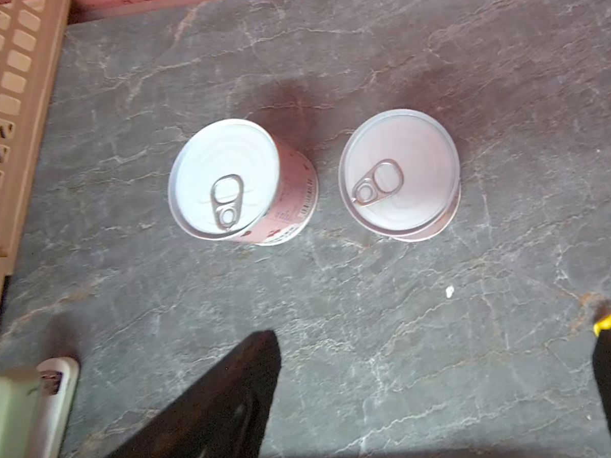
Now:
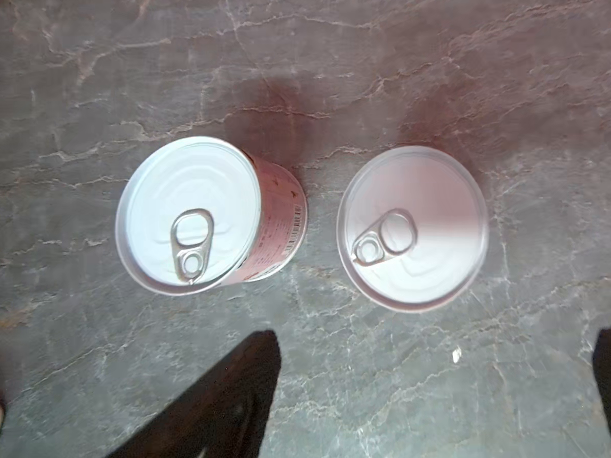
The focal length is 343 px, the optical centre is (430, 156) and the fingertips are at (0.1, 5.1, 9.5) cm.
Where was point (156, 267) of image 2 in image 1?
[200, 221]
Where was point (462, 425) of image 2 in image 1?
[457, 349]
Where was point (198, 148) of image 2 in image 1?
[230, 128]
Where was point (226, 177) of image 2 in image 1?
[252, 149]
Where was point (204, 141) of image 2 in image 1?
[233, 123]
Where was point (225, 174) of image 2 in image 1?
[251, 147]
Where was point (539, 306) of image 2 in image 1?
[518, 244]
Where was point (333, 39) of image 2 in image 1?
[332, 45]
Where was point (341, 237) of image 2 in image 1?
[343, 187]
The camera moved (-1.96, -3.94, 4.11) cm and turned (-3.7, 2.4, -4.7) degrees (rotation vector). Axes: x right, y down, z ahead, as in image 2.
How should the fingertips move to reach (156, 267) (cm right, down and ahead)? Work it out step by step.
Match in image 1: (200, 221)
Lens distortion: small
Corrected for the turn = (200, 221) rotated by (3.7, -2.4, 4.7) degrees = (177, 180)
Parallax in y = 180 − 267 = -87 px
Pixels from centre = 180 − 156 = 24 px
Depth = (focal length × move down − pixels from centre × move ahead) / parallax = (343 × (-3.94) − 24 × 4.11) / (-87) = (-1351.42 − 98.64) / (-87) = -1450.06 / (-87) = 16.7 cm
Right of the camera ≈ -13.4 cm
Down from the camera ≈ 5.0 cm
Offset = (right, down, depth) − fingertips = (-13.4, 5.0, 16.7) − (0.1, 5.1, 9.5) = (-13.5, -0.1, 7.2) cm
Would the fingertips close on that exact spot? no
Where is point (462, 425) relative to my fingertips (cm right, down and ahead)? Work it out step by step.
Match in image 1: (457, 349)
Lens distortion: small
Corrected for the turn = (457, 349) rotated by (3.7, -2.4, 4.7) degrees = (427, 322)
Parallax in y = 322 − 425 = -103 px
Pixels from centre = 322 − 156 = 166 px
Depth = (focal length × move down − pixels from centre × move ahead) / parallax = (343 × (-3.94) − 166 × 4.11) / (-103) = (-1351.42 − 682.26) / (-103) = -2033.68 / (-103) = 19.7 cm
Right of the camera ≈ 1.8 cm
Down from the camera ≈ 14.4 cm
Offset = (right, down, depth) − fingertips = (1.8, 14.4, 19.7) − (0.1, 5.1, 9.5) = (1.7, 9.3, 10.2) cm
Would the fingertips close on that exact spot? no
